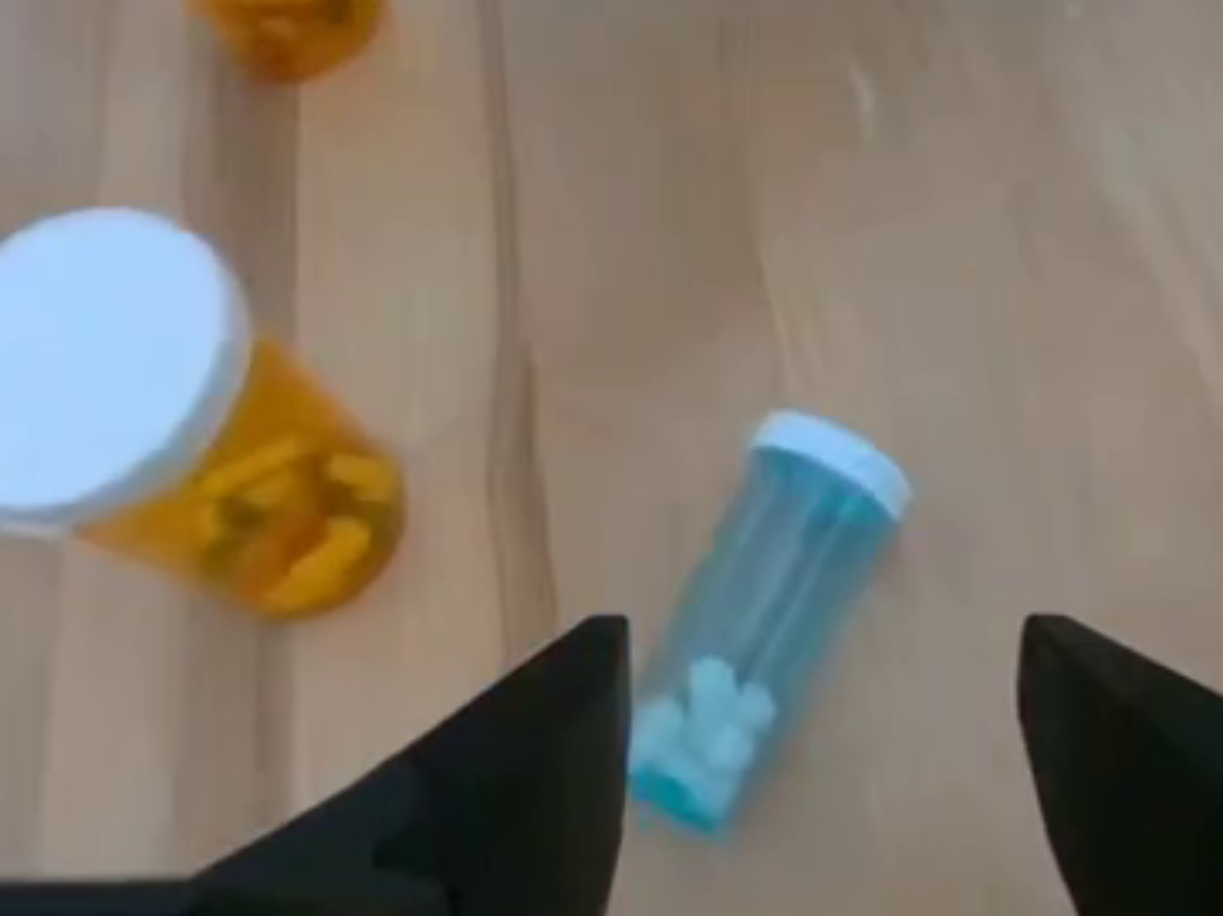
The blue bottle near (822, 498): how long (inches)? 2.5 in
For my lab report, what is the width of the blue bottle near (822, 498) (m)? 0.023 m
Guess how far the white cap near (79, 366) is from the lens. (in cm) 13.9 cm
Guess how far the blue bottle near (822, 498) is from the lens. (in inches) 6.5 in
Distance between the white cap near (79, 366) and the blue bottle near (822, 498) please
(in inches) 4.0 in
